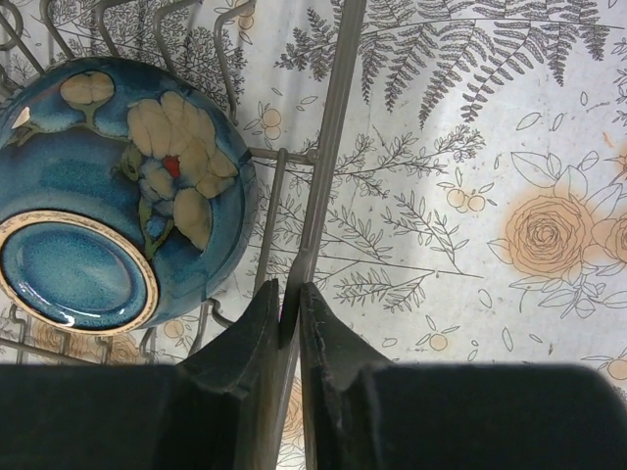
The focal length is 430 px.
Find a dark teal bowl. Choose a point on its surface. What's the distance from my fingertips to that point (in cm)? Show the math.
Where the fingertips would meet: at (290, 292), depth ≈ 14.9 cm
Dark teal bowl: at (114, 178), depth ≈ 14.2 cm
Forward = object depth − fingertip depth = 14.2 − 14.9 = -0.7 cm
Right of the fingertips ≈ -6.0 cm
Down from the fingertips ≈ -3.9 cm
Distance = √(forward² + right² + down²) = √((-0.7)² + (-6.0)² + (-3.9)²) = 7.2 cm
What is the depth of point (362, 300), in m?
0.231
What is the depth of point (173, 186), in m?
0.152
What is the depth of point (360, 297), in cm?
23.1
